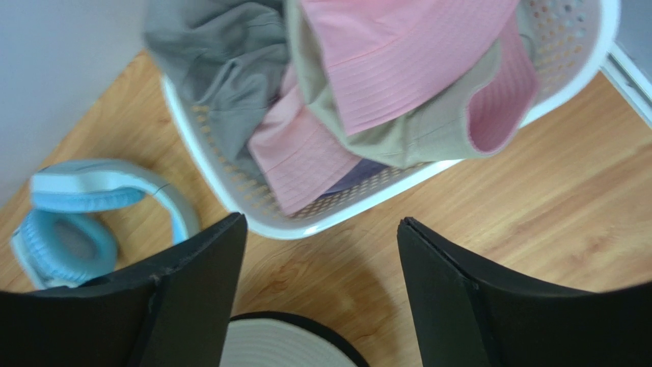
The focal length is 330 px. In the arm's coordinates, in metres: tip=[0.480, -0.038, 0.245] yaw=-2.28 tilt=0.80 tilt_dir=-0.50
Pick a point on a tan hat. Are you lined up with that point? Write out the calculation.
Tan hat: pixel (429, 130)
Spot straight below the gripper: (360, 182)
Error right in the image: about 0.058 m
Error up in the image: about 0.046 m
Image right, in the arm's axes = (cos(yaw), sin(yaw)) = (cos(-2.28), sin(-2.28)) = (-0.651, -0.759)
Image up, in the arm's axes = (-sin(yaw), cos(yaw)) = (0.759, -0.651)
Move = error right * image right + error up * image up = 0.058 * (-0.651, -0.759) + 0.046 * (0.759, -0.651) = (-0.003, -0.074) m
Goal = tip + move = (0.480, -0.038) + (-0.003, -0.074) = (0.477, -0.112) m
Length of the move = sqrt((-0.003)^2 + (-0.074)^2) = 0.074 m
Lined up (within 0.02 m)? 0.074 >= 0.02, so no
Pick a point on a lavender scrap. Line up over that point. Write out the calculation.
Lavender scrap: pixel (359, 172)
Spot straight below the gripper: (360, 182)
Error right in the image: about -0.001 m
Error up in the image: about 0.010 m
Image right, in the arm's axes = (cos(yaw), sin(yaw)) = (cos(-2.28), sin(-2.28)) = (-0.651, -0.759)
Image up, in the arm's axes = (-sin(yaw), cos(yaw)) = (0.759, -0.651)
Move = error right * image right + error up * image up = -0.001 * (-0.651, -0.759) + 0.010 * (0.759, -0.651) = (0.008, -0.006) m
Goal = tip + move = (0.480, -0.038) + (0.008, -0.006) = (0.488, -0.044) m
Length of the move = sqrt(0.008^2 + (-0.006)^2) = 0.010 m
Lined up before the move (within 0.02 m)? 0.010 < 0.02, so yes
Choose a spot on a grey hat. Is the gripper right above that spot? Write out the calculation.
Grey hat: pixel (214, 53)
Spot straight below the gripper: (360, 182)
Error right in the image: about -0.128 m
Error up in the image: about 0.119 m
Image right, in the arm's axes = (cos(yaw), sin(yaw)) = (cos(-2.28), sin(-2.28)) = (-0.651, -0.759)
Image up, in the arm's axes = (-sin(yaw), cos(yaw)) = (0.759, -0.651)
Move = error right * image right + error up * image up = -0.128 * (-0.651, -0.759) + 0.119 * (0.759, -0.651) = (0.174, 0.020) m
Goal = tip + move = (0.480, -0.038) + (0.174, 0.020) = (0.654, -0.018) m
Length of the move = sqrt(0.174^2 + 0.020^2) = 0.175 m
Lined up (within 0.02 m)? 0.175 >= 0.02, so no
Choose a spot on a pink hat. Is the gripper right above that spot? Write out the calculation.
Pink hat: pixel (406, 53)
Spot straight below the gripper: (360, 182)
Error right in the image: about 0.041 m
Error up in the image: about 0.113 m
Image right, in the arm's axes = (cos(yaw), sin(yaw)) = (cos(-2.28), sin(-2.28)) = (-0.651, -0.759)
Image up, in the arm's axes = (-sin(yaw), cos(yaw)) = (0.759, -0.651)
Move = error right * image right + error up * image up = 0.041 * (-0.651, -0.759) + 0.113 * (0.759, -0.651) = (0.059, -0.105) m
Goal = tip + move = (0.480, -0.038) + (0.059, -0.105) = (0.539, -0.143) m
Length of the move = sqrt(0.059^2 + (-0.105)^2) = 0.120 m
Lined up (within 0.02 m)? 0.120 >= 0.02, so no
